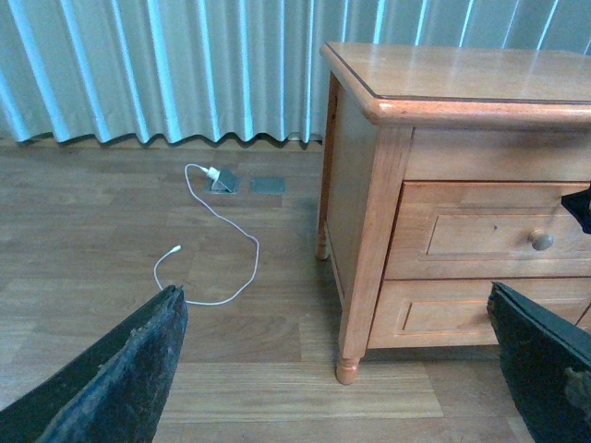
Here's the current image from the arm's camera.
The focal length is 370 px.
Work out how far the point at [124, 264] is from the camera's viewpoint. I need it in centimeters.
Depth: 94.0 centimeters.
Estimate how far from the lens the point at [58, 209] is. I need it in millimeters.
The depth is 1144 millimeters.
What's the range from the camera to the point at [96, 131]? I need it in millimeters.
Around 1507 millimeters.
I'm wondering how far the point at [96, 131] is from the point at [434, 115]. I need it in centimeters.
Best guess: 152.1 centimeters.
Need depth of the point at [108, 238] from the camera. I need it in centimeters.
Approximately 102.8 centimeters.
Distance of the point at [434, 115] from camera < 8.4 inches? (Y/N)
N
